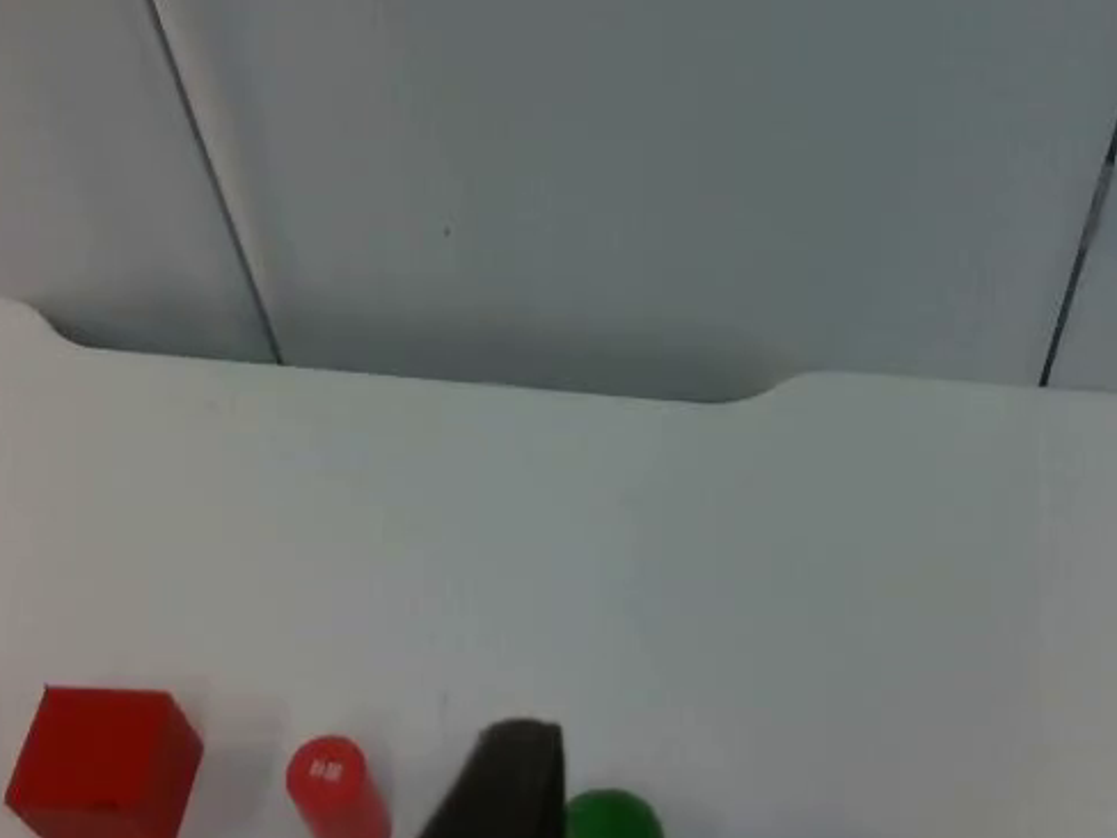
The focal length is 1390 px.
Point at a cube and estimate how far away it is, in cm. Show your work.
Position in the image: (106, 770)
Edges: (14, 765), (194, 775)
Apparent size = sqrt((194 - 14)^2 + (775 - 765)^2) = 180 px
True size ≈ 6.8 cm
Distance from the camera = focal length * true size / apparent size = 1390 * 6.8 / 180 = 52.5 cm
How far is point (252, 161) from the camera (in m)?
0.646
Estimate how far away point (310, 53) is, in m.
0.591
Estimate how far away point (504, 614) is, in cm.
62.2
